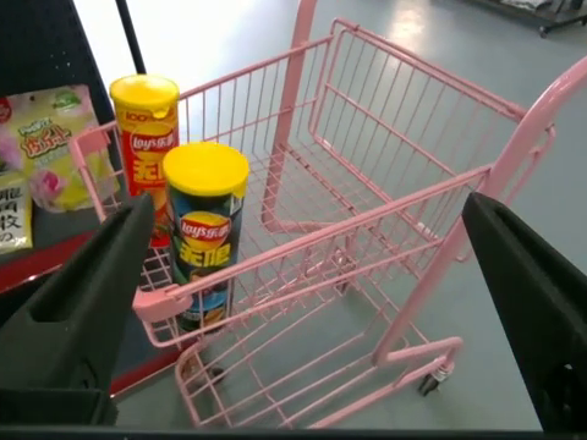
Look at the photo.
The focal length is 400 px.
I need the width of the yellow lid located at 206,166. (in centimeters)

6 cm

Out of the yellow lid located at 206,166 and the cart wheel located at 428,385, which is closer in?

The yellow lid

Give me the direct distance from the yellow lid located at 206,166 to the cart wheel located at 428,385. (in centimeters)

89 cm

